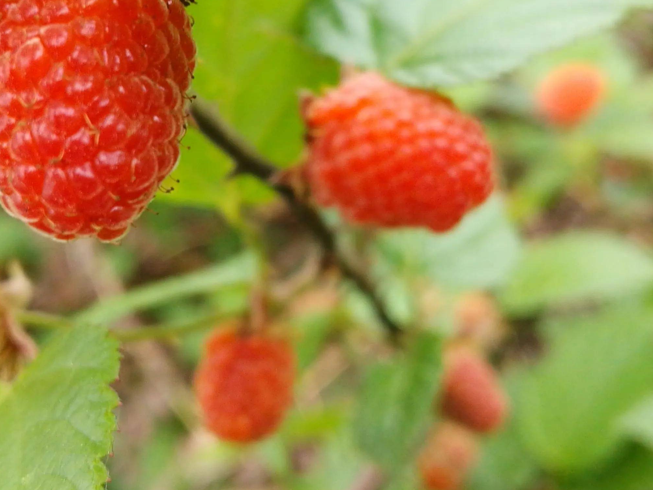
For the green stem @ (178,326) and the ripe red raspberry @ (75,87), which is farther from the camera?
green stem

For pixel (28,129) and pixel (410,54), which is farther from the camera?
pixel (410,54)

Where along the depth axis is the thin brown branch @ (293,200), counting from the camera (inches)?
3.7

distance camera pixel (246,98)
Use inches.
3.6

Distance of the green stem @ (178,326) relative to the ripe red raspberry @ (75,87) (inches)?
1.6

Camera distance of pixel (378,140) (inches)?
3.5

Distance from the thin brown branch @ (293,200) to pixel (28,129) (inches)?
1.4

